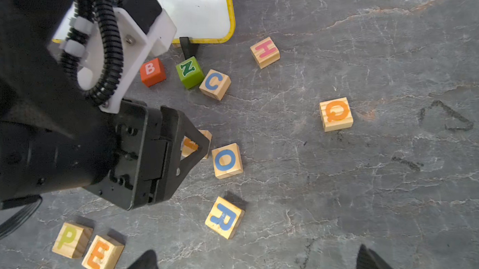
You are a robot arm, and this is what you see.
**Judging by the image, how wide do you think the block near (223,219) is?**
About 0.031 m across.

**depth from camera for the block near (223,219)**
Roughly 0.234 m.

